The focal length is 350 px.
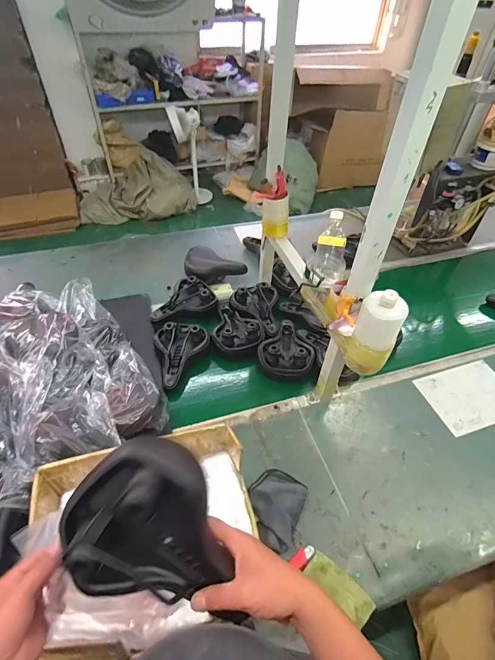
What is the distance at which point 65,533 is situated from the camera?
397 mm

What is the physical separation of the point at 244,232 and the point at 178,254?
1.189 ft

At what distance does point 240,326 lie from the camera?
123.8cm

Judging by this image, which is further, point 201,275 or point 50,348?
point 201,275

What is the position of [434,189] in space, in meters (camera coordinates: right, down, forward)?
(0.722, -0.544, 1.372)

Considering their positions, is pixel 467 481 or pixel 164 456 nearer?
pixel 164 456

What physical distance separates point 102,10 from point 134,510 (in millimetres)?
946

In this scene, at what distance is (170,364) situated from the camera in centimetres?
111.1

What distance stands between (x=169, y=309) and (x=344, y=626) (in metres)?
1.044

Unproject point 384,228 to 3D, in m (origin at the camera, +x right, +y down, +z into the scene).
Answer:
(0.257, -0.189, 0.664)

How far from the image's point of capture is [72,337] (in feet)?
3.287

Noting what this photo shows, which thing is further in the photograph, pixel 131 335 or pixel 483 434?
pixel 131 335

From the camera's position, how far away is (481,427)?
1.039m

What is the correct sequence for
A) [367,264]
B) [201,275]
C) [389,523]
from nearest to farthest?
[367,264]
[389,523]
[201,275]

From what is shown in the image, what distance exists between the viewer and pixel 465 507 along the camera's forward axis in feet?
2.921

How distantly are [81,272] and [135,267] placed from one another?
21.5cm

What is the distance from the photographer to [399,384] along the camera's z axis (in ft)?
3.712

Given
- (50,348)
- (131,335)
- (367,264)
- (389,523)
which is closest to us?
(367,264)

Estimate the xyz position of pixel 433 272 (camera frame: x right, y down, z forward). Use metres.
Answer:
(0.901, -0.278, 1.718)

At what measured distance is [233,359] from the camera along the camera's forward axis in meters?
1.252

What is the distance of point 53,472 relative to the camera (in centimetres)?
72.4

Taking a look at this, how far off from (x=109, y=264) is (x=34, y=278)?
283 millimetres

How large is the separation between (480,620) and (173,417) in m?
1.169
